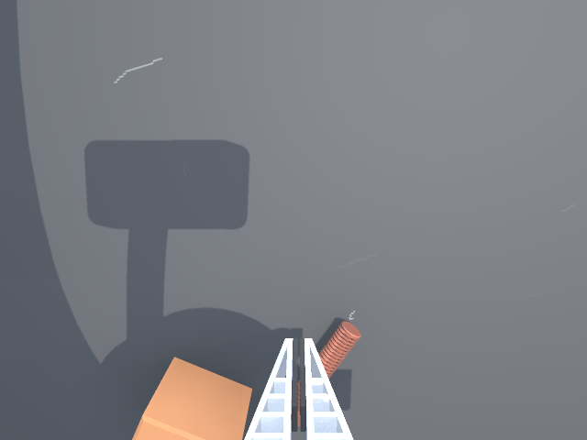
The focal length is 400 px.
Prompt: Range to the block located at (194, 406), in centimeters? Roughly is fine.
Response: 16

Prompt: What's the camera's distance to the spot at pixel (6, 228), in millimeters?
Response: 169

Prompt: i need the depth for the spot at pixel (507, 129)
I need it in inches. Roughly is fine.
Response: 6

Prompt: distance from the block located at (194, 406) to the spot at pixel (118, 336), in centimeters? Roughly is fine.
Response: 5

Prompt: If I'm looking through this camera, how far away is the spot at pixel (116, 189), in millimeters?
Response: 163

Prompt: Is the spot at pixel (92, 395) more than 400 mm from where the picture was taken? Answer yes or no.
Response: no

